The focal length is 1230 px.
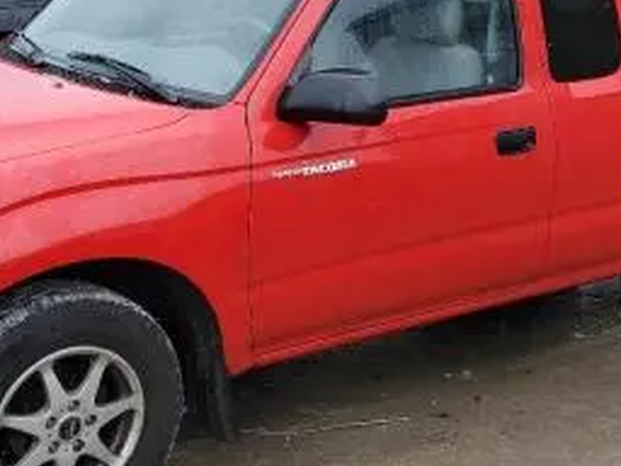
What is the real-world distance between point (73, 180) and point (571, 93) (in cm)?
201

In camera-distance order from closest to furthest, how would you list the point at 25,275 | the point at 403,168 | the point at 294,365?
the point at 25,275 → the point at 403,168 → the point at 294,365

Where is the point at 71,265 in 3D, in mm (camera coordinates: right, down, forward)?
(-676, 92, 3445)

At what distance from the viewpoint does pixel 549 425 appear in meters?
4.62

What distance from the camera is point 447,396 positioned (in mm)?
4834

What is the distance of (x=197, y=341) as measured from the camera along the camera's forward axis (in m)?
3.79

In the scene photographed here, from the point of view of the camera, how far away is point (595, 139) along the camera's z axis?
4583 millimetres

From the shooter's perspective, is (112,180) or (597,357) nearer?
(112,180)

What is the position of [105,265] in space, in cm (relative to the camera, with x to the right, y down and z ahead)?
(-60, 10, 359)

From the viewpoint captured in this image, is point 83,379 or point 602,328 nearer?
point 83,379

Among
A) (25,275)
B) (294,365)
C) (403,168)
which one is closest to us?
(25,275)

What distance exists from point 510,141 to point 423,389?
1.13 m

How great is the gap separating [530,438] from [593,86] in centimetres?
132

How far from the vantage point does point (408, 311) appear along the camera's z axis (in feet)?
14.1

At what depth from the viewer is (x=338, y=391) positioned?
4822mm

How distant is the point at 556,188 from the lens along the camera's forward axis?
178 inches

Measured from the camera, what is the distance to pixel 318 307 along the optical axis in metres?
3.99

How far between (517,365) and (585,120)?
1.19 m

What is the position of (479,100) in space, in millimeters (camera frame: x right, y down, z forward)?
(579, -455, 4249)

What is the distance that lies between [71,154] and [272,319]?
889 millimetres

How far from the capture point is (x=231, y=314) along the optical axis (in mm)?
3772

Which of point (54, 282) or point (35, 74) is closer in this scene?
point (54, 282)

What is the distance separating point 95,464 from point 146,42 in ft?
4.61
